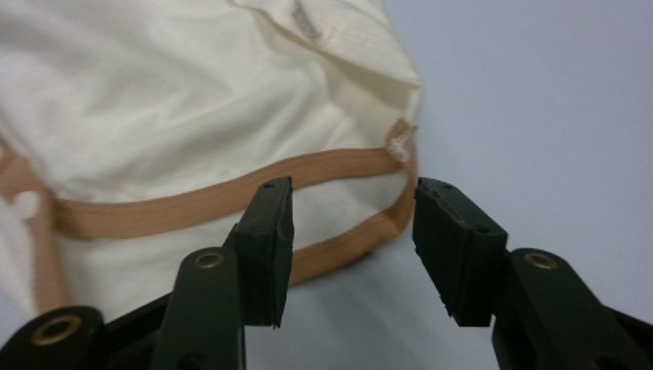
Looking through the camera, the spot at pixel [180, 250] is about 0.105 metres away.
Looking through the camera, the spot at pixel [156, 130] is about 0.120 metres away.
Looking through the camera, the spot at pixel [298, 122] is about 0.129 metres away.
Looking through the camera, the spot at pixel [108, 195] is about 0.109 metres away.
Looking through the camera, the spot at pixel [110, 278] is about 0.100 metres away.
